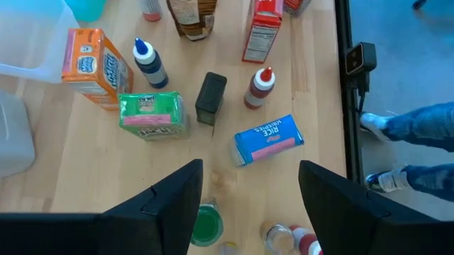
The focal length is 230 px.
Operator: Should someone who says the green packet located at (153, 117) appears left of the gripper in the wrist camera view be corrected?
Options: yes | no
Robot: no
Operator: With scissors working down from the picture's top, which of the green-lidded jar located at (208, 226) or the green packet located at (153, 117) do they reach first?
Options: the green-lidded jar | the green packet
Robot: the green packet
